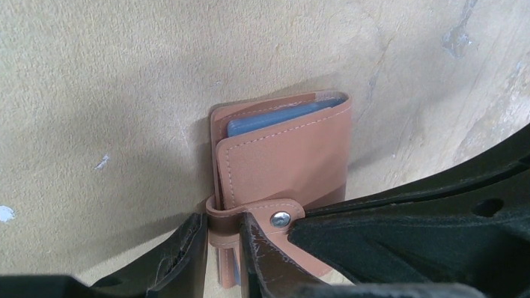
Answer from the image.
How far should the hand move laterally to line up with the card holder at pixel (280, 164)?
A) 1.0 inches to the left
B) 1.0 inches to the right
B

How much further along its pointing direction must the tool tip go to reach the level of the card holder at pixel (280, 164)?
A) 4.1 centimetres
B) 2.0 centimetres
B

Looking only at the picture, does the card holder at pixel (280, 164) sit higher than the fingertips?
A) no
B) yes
B

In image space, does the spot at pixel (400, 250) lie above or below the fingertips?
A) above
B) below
B

